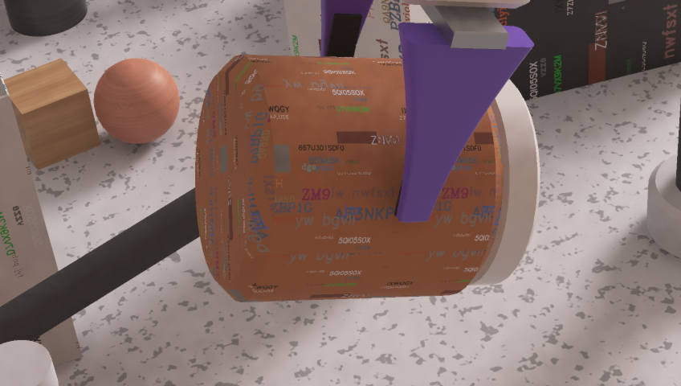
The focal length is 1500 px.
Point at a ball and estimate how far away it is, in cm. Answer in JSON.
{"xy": [136, 100], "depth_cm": 97.1}
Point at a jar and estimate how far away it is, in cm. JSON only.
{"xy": [338, 183], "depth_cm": 50.4}
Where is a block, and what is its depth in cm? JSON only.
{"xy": [52, 113], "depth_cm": 98.0}
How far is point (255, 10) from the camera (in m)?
1.128
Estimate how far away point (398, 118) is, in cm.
51.7
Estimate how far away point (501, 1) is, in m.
0.469
